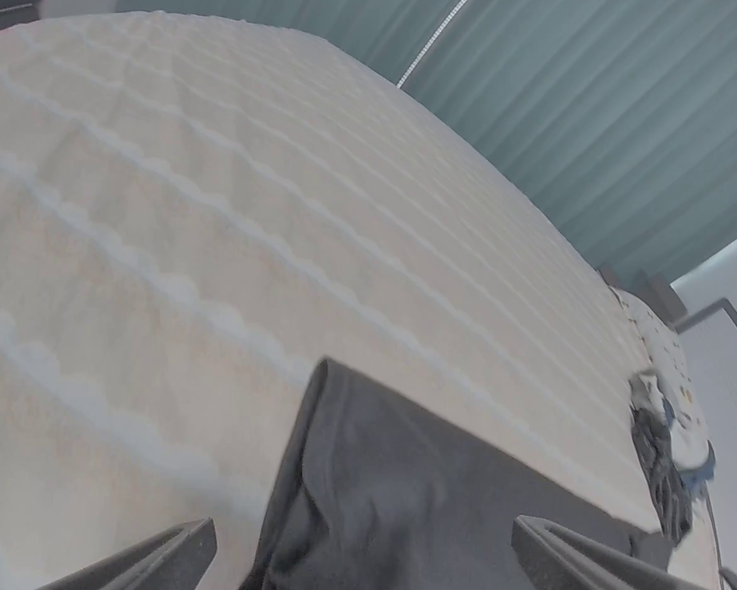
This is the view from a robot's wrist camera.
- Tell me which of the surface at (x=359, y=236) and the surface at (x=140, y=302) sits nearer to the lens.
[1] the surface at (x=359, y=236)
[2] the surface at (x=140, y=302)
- 2
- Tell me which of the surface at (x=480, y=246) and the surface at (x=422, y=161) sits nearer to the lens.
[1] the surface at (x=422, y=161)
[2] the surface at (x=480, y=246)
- 2
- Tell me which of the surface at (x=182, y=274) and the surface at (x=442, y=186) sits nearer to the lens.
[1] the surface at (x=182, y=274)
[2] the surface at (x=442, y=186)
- 1
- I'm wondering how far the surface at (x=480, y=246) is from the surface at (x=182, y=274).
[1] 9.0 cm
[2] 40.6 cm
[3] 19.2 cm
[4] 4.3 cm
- 2
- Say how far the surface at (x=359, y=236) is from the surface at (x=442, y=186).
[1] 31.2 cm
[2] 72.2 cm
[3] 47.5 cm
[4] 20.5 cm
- 1
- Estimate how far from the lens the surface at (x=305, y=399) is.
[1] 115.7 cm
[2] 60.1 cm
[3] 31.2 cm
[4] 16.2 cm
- 4
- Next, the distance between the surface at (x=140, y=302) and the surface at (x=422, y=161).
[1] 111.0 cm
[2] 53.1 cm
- 2
